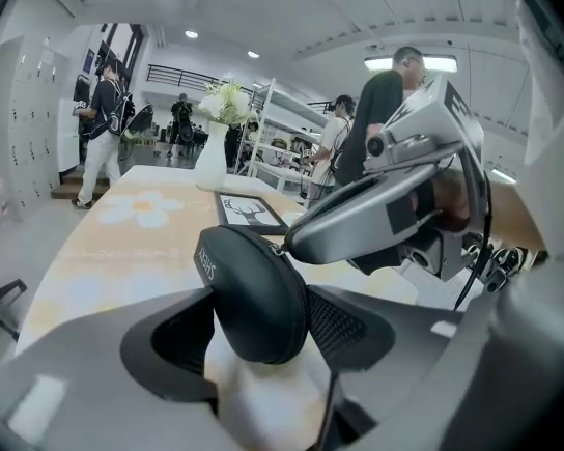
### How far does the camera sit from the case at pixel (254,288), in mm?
95

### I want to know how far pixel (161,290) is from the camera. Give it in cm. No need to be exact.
14

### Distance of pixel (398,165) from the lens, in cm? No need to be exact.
11

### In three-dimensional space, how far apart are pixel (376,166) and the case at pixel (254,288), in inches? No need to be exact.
6

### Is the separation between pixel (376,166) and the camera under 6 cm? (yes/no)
no

